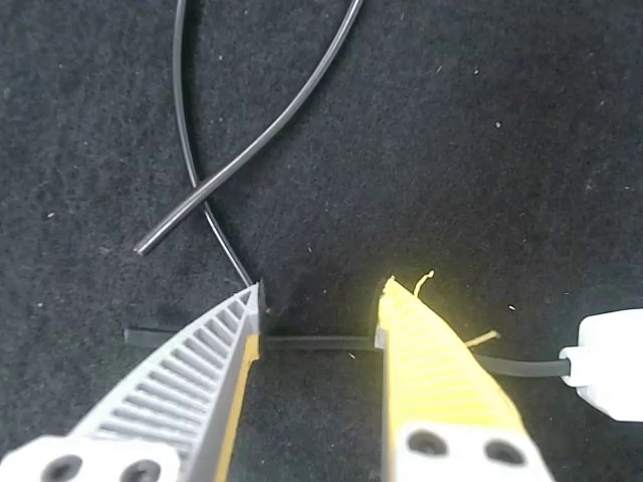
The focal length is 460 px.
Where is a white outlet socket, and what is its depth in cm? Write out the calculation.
Position in the image: (613, 367)
Edge pixels: (600, 314), (600, 411)
Span in pixels = 411 - 314 = 97 px
True span: about 2.9 cm
Distance = focal length * true span / span in pixels = 460 * 2.9 / 97 = 13.8 cm
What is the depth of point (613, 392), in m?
0.14
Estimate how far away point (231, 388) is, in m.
0.10
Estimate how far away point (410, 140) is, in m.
0.14
